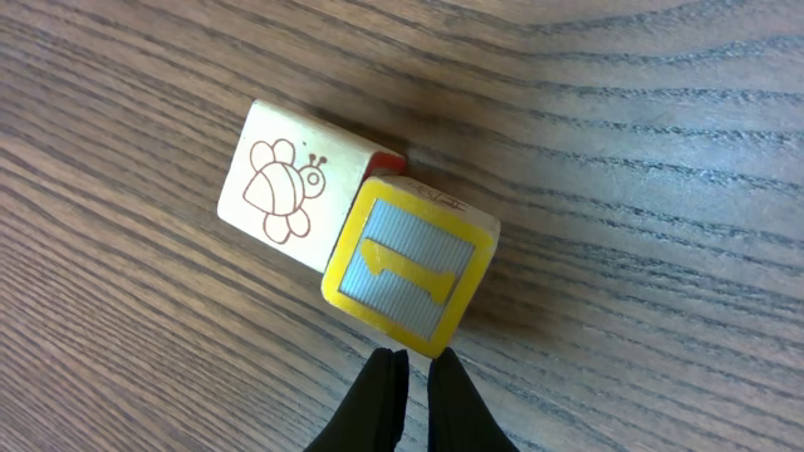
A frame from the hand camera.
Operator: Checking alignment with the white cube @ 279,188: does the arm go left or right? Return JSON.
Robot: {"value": "left"}
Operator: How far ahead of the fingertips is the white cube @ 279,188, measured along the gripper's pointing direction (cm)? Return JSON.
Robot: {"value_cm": 1.3}
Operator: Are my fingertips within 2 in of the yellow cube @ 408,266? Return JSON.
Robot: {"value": true}
